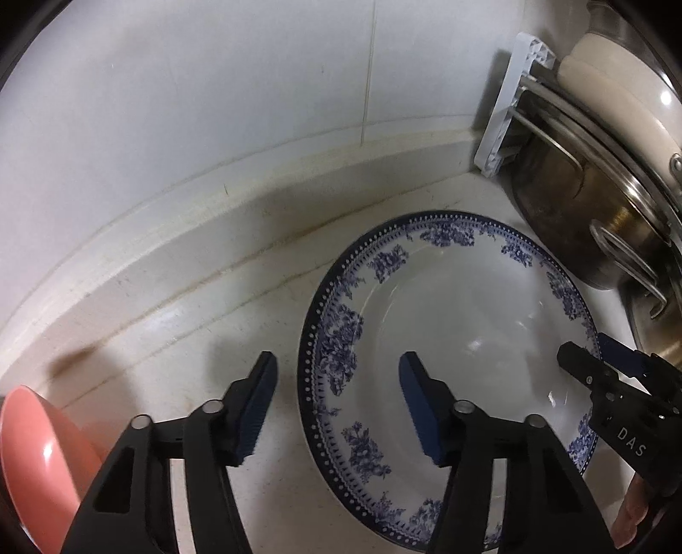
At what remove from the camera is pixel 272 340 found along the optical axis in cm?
13.3

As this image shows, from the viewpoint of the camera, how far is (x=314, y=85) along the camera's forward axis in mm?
104

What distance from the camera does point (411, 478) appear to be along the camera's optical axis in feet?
0.32

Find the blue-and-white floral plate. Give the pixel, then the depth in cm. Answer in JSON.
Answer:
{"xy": [447, 340], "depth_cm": 13.6}

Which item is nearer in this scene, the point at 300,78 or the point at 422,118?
the point at 300,78

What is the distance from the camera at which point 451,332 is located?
138 mm

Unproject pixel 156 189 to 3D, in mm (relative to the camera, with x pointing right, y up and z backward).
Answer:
(-89, 50, -100)

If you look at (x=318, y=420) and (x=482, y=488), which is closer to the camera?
(x=482, y=488)

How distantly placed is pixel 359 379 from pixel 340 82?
0.15 m

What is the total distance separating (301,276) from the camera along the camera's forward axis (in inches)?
6.07

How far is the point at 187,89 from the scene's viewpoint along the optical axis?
7.2 cm

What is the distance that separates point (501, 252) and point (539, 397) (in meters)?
0.10

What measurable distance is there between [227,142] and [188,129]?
23 millimetres

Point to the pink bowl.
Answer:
(38, 452)

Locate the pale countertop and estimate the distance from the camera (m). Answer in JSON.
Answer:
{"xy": [205, 324], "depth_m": 0.135}

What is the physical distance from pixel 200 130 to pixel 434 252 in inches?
5.90

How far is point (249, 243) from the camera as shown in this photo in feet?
0.49

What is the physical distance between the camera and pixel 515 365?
0.13 metres

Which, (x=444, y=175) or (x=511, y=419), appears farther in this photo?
(x=444, y=175)

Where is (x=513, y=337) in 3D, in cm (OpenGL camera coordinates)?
(11.1, -3.0, -13.7)
